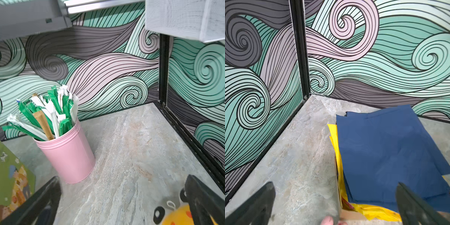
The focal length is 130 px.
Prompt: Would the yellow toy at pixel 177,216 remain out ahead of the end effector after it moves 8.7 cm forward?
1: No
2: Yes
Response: 1: No

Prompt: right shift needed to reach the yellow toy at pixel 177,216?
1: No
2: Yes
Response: 2: Yes

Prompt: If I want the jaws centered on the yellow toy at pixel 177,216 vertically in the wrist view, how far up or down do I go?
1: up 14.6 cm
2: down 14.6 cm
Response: 2: down 14.6 cm

